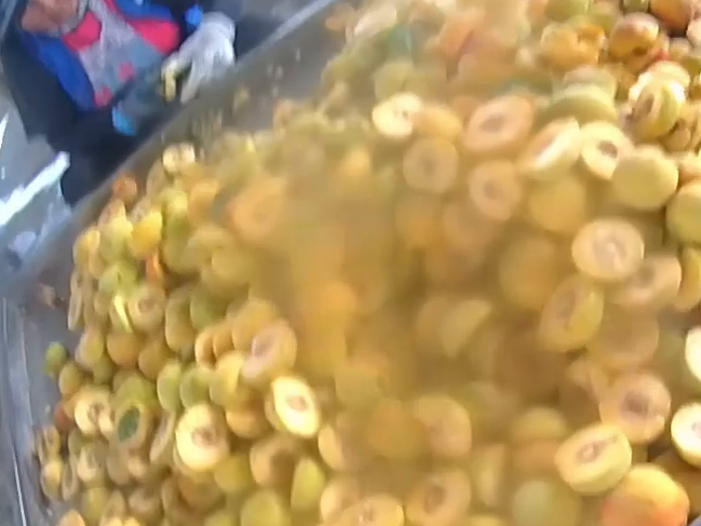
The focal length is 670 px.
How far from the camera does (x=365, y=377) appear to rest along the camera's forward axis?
2.054 ft

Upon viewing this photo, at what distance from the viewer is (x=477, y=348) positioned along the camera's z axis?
60.5cm

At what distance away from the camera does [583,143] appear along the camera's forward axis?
57.4 centimetres

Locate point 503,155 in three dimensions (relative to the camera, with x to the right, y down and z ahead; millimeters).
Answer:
(140, -103, 611)

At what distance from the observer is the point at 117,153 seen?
130.6 centimetres

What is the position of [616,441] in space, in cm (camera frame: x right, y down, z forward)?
(20.1, 13.4, 46.2)

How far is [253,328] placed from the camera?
717mm

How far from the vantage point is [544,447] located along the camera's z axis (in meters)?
0.513

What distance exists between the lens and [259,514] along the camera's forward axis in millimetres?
609

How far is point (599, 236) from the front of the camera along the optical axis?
54.2 cm

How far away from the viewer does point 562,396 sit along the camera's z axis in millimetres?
575
